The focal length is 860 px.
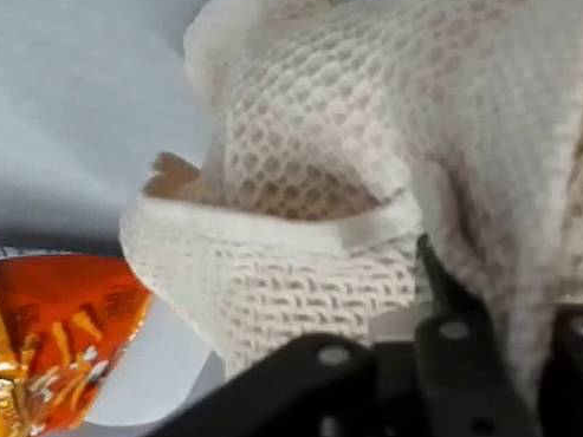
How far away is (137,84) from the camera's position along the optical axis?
13.64 inches

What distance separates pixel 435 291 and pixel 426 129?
30 millimetres

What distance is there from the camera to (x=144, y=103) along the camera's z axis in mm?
351

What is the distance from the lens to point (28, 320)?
345mm

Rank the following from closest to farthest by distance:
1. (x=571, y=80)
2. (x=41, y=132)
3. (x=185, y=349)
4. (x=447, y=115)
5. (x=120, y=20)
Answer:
(x=571, y=80) → (x=447, y=115) → (x=120, y=20) → (x=41, y=132) → (x=185, y=349)

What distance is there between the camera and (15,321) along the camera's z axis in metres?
0.343

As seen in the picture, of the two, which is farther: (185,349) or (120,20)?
(185,349)

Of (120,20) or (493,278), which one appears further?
(120,20)

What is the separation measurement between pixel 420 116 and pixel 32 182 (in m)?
0.253

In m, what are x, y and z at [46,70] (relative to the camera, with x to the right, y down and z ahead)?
(-0.096, -0.059, 0.342)

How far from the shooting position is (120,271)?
1.207ft

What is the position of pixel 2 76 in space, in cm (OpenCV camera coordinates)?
(-11.4, -5.6, 34.2)

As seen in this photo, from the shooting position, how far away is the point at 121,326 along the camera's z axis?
37.6 cm

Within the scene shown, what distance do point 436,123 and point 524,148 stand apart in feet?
0.072

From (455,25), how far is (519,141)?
30mm

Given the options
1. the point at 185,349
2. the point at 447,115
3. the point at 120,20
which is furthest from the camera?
the point at 185,349

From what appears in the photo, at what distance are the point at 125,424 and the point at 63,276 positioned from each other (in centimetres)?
12.5

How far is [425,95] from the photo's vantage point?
15.4cm

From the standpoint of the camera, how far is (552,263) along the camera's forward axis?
0.432ft

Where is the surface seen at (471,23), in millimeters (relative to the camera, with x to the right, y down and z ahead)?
(32, -35, 151)

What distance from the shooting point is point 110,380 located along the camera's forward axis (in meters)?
0.433

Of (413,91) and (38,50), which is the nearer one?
(413,91)
